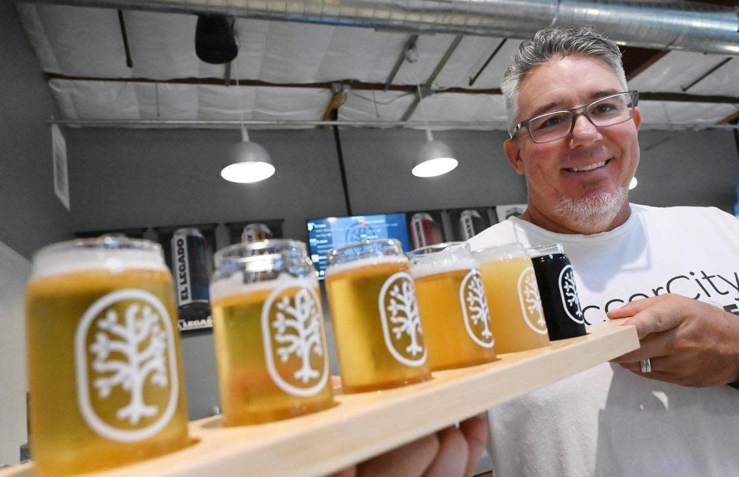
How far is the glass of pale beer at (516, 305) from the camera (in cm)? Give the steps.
Edges: (500, 245), (524, 351)
Real span: about 18.3 cm
Span in pixels = sqrt((524 - 500)^2 + (351 - 245)^2) = 109 px
Focal length: about 500 px
Depth = focal length * real span / span in pixels = 500 * 18.3 / 109 = 83.9 cm
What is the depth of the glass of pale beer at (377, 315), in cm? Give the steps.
Edges: (361, 241), (386, 389)
Real span: about 18.5 cm
Span in pixels = sqrt((386 - 361)^2 + (389 - 241)^2) = 150 px
Depth = focal length * real span / span in pixels = 500 * 18.5 / 150 = 61.7 cm
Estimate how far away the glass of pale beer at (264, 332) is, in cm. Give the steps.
Edges: (256, 241), (279, 419)
Real span: about 18.8 cm
Span in pixels = sqrt((279 - 256)^2 + (419 - 241)^2) = 179 px
Depth = focal length * real span / span in pixels = 500 * 18.8 / 179 = 52.5 cm
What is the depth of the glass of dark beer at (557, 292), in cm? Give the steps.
Edges: (546, 245), (570, 338)
Real span: about 18.1 cm
Span in pixels = sqrt((570 - 546)^2 + (338 - 245)^2) = 96 px
Depth = focal length * real span / span in pixels = 500 * 18.1 / 96 = 94.3 cm
